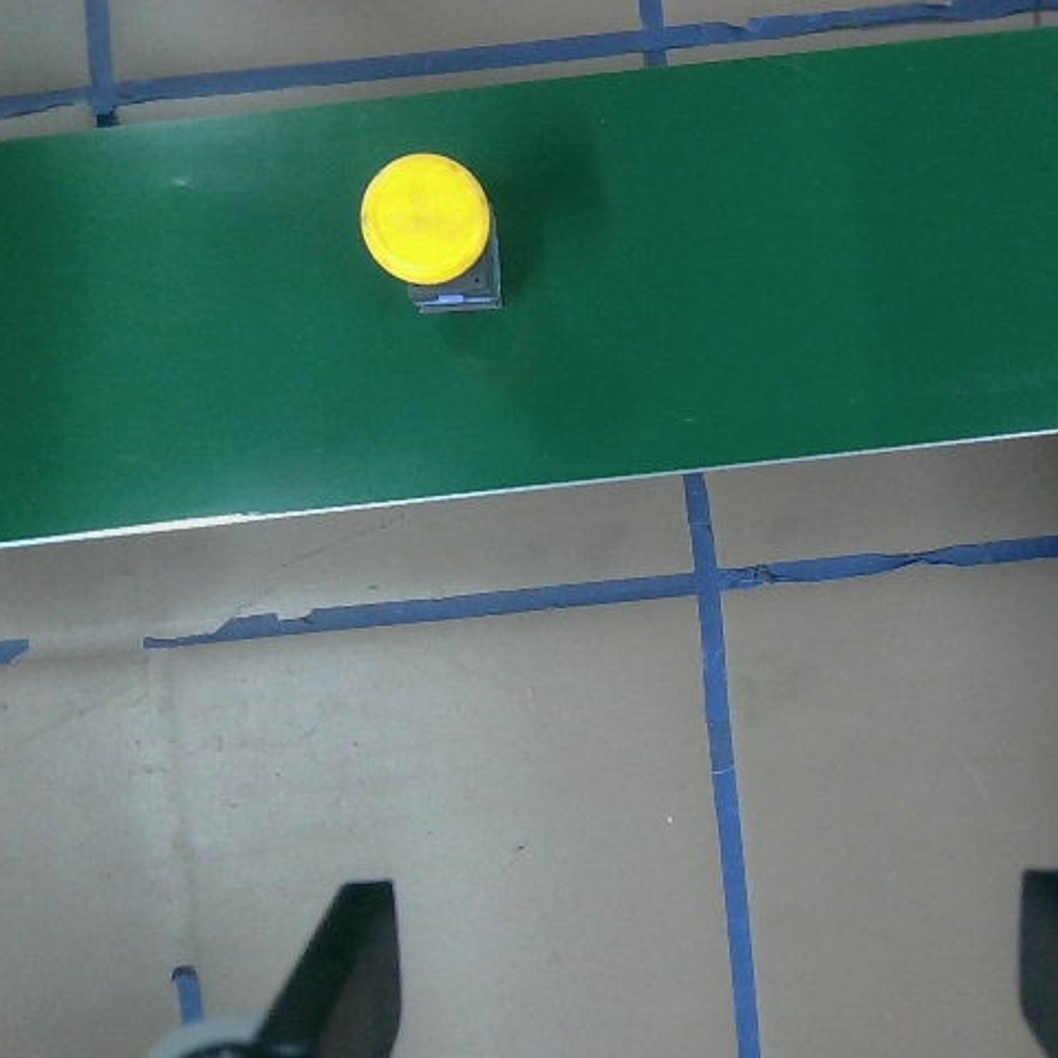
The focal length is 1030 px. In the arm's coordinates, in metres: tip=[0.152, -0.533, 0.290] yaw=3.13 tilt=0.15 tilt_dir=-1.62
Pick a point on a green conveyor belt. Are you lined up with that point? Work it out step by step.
Green conveyor belt: at (1054, 230)
Spot straight below the gripper: (653, 688)
Offset right in the picture ≈ 0.151 m
Offset up in the picture ≈ 0.175 m
Picture right, in the arm's axes = (cos(yaw), sin(yaw)) = (cos(3.13), sin(3.13)) = (-1.000, 0.012)
Picture up, in the arm's axes = (-sin(yaw), cos(yaw)) = (-0.012, -1.000)
Move = offset right * picture right + offset up * picture up = 0.151 * (-1.000, 0.012) + 0.175 * (-0.012, -1.000) = (-0.153, -0.173) m
New position = tip + move = (0.152, -0.533) + (-0.153, -0.173) = (-0.001, -0.706) m
Distance to move = sqrt((-0.153)^2 + (-0.173)^2) = 0.231 m
Lined up (within 0.02 m)? 0.231 >= 0.02, so no
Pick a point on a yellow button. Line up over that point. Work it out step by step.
Yellow button: at (424, 208)
Spot straight below the gripper: (653, 688)
Offset right in the picture ≈ -0.071 m
Offset up in the picture ≈ 0.166 m
Picture right, in the arm's axes = (cos(yaw), sin(yaw)) = (cos(3.13), sin(3.13)) = (-1.000, 0.012)
Picture up, in the arm's axes = (-sin(yaw), cos(yaw)) = (-0.012, -1.000)
Move = offset right * picture right + offset up * picture up = -0.071 * (-1.000, 0.012) + 0.166 * (-0.012, -1.000) = (0.069, -0.167) m
New position = tip + move = (0.152, -0.533) + (0.069, -0.167) = (0.221, -0.700) m
Distance to move = sqrt(0.069^2 + (-0.167)^2) = 0.181 m
Lined up already (within 0.02 m)? 0.181 >= 0.02, so no
